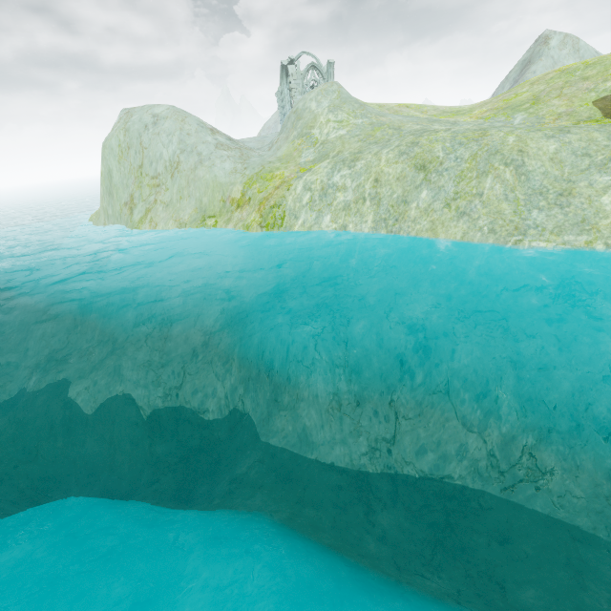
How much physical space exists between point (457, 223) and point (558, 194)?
3.49 meters

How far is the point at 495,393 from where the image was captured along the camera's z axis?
9.68 m

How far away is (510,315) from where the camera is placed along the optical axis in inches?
401

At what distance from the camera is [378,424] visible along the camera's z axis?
36.7 feet

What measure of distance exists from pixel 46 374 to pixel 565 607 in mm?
23626

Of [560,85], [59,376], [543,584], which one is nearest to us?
[543,584]

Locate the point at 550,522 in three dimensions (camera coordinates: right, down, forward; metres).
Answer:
(6.50, 5.77, 8.11)

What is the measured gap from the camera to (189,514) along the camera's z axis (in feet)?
21.4

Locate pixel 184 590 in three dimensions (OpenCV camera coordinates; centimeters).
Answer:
(-176, 416, 446)

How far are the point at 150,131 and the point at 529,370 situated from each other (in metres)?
28.5

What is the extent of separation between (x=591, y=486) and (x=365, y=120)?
2083cm

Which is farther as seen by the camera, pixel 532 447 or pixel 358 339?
pixel 358 339

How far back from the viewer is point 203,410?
15.3 metres

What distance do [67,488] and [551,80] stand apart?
3671 centimetres

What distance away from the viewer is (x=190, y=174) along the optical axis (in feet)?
71.2

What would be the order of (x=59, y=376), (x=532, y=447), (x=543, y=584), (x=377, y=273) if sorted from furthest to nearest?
(x=59, y=376) → (x=377, y=273) → (x=532, y=447) → (x=543, y=584)

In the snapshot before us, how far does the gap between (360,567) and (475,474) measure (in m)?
5.46

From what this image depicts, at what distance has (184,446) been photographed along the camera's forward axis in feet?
49.2

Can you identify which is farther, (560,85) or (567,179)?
(560,85)

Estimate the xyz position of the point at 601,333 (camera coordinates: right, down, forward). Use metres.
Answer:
(8.50, 0.81, 8.76)

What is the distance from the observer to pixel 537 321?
31.7 feet

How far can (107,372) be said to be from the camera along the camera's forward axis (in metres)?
16.2

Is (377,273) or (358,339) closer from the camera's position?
(358,339)
